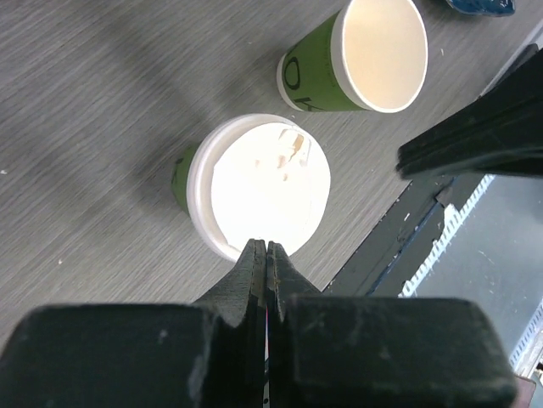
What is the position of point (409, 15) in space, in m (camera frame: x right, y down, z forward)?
(0.101, -0.140, 0.243)

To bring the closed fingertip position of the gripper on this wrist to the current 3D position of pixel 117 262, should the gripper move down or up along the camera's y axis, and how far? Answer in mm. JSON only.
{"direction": "down", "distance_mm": 27}

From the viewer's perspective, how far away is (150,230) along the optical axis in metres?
0.278

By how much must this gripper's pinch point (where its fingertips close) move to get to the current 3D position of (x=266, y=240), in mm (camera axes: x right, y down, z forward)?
(0, 2, 42)

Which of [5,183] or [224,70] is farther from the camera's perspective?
[224,70]

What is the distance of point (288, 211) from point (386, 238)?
26.3cm

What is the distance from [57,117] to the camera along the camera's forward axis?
23.6 cm

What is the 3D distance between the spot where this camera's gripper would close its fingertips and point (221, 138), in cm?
6.6

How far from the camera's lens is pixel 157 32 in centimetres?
26.2

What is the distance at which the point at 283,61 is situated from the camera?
30.4 centimetres

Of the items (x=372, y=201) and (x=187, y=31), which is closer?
(x=187, y=31)

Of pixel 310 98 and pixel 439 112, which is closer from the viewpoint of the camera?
pixel 310 98

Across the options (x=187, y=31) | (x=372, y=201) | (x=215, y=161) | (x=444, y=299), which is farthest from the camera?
(x=372, y=201)

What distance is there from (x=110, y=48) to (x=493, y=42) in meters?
0.524

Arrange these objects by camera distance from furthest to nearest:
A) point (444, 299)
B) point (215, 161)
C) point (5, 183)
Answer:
point (5, 183) > point (215, 161) > point (444, 299)

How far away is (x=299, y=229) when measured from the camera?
0.667ft

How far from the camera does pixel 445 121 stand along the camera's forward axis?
4.79 inches

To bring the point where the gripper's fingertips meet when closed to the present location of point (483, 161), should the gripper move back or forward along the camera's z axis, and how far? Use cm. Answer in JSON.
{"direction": "back", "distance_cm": 2.8}

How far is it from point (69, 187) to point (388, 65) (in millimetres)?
252

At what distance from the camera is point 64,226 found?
0.246 m

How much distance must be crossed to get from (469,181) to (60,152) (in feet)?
1.691

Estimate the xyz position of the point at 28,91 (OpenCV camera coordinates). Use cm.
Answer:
(-16.7, -7.8, 22.6)

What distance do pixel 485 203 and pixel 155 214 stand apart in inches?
19.77

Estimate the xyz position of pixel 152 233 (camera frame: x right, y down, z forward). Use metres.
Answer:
(-0.100, 0.023, 0.278)

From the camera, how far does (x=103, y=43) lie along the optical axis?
24.4 cm

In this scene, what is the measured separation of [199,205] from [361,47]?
159 millimetres

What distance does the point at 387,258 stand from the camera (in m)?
0.426
